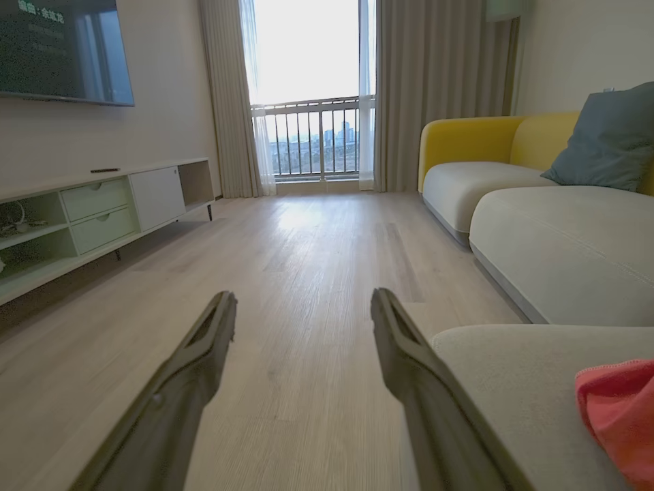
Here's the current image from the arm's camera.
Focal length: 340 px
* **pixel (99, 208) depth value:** 1.48 metres
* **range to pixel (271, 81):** 3.51 metres
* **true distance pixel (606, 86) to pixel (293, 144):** 2.62 metres
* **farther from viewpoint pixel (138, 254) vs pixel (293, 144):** pixel (293, 144)
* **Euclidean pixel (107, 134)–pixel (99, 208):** 0.75 metres
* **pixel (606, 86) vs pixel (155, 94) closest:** pixel (606, 86)
